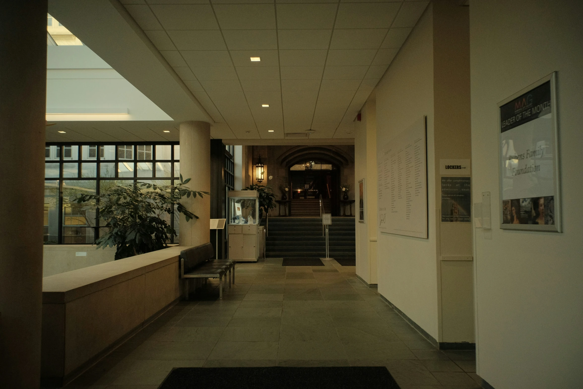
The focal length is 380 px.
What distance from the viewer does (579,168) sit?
6.22 feet

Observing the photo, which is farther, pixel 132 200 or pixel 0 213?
pixel 132 200

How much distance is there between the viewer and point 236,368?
3.32 meters

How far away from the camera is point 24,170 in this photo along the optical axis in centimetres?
267

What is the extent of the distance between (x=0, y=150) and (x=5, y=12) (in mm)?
955

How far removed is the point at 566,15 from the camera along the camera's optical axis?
2.02m

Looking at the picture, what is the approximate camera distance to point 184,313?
5.40 metres

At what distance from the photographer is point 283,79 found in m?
5.95

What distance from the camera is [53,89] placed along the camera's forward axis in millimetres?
8594

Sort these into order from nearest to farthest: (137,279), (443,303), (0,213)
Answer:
(0,213)
(443,303)
(137,279)

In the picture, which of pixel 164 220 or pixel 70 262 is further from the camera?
pixel 70 262

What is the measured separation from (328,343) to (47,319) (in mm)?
2611

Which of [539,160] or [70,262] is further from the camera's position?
[70,262]

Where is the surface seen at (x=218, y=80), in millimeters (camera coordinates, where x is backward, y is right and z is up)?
(-6004, -1170, 1813)

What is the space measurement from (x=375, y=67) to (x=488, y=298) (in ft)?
12.5

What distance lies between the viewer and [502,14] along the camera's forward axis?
2650mm

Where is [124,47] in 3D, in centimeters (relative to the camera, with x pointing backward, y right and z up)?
(-465, -207, 182)

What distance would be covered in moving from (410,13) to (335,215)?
17996 millimetres

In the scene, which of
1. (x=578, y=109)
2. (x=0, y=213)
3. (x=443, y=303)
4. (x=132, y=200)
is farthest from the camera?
(x=132, y=200)

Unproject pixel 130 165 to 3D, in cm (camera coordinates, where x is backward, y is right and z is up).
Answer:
(-1052, -450, 80)

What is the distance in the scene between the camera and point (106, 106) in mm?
8281

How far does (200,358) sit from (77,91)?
7367 mm

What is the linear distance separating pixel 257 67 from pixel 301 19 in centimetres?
144
